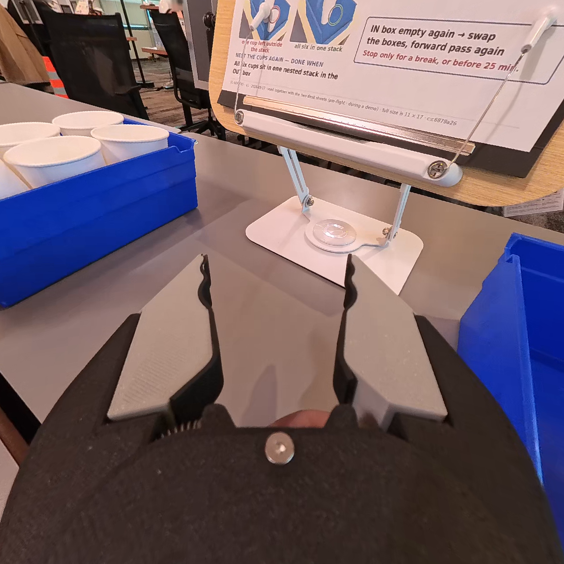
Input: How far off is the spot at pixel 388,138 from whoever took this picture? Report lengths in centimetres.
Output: Roughly 19.5 centimetres from the viewpoint.
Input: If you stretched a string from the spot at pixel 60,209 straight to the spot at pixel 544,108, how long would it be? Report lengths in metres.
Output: Around 0.397 metres.
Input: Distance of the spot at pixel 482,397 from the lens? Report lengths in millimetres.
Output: 64 millimetres or so.
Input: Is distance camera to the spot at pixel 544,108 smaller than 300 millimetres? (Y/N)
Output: Y
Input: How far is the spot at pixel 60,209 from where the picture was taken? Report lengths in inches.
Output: I'd say 9.7 inches.
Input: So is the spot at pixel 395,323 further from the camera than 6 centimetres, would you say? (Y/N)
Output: Y
